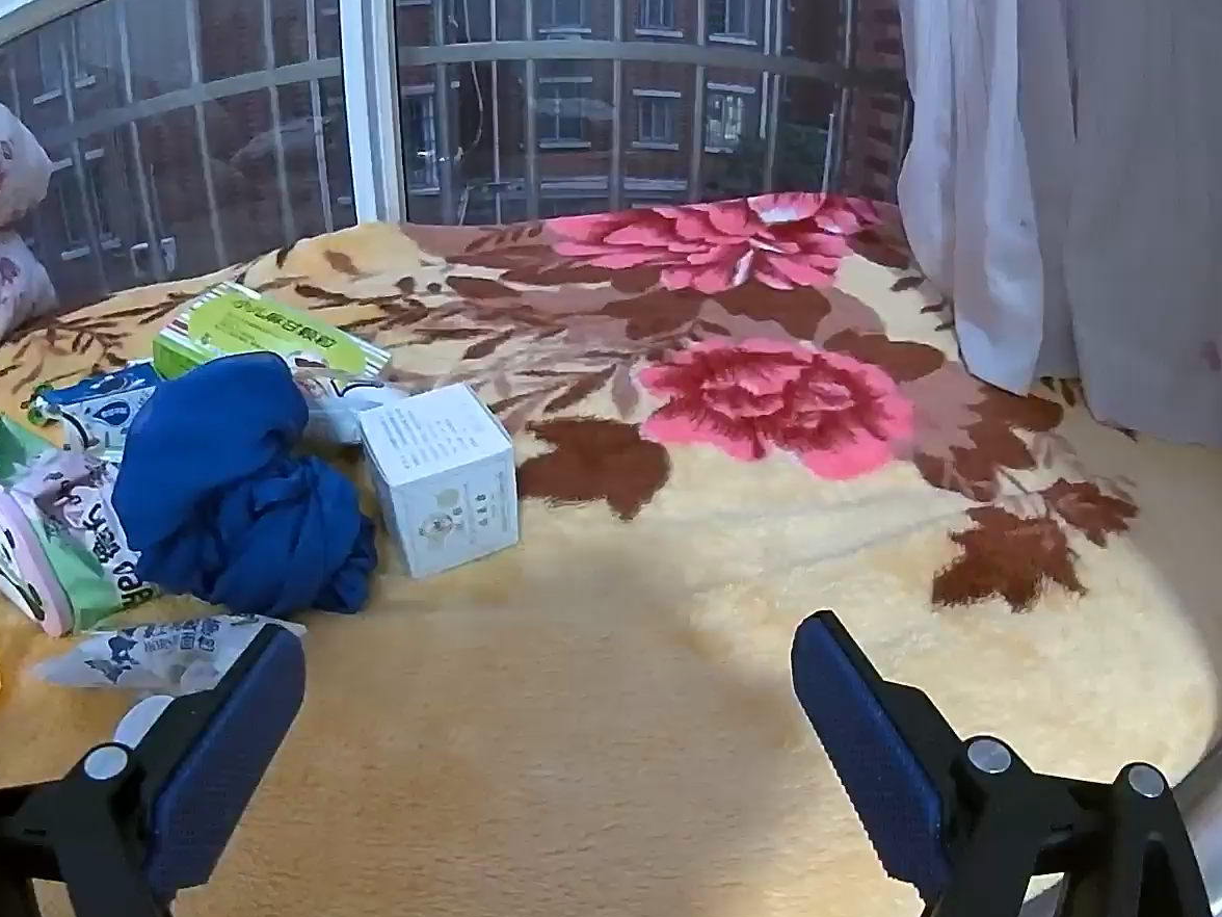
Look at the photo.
Operator: If the camera stays put, does the blue cloth located at 243,523 need to go right or left to end up horizontally centred?
Robot: right
Operator: Is the width of the white cube box located at 440,457 over 110 mm? True or false?
Robot: False.
Operator: In the wrist camera image, does the white cube box located at 440,457 need to be moved right or left to be at the blue cloth located at 243,523?
Robot: left
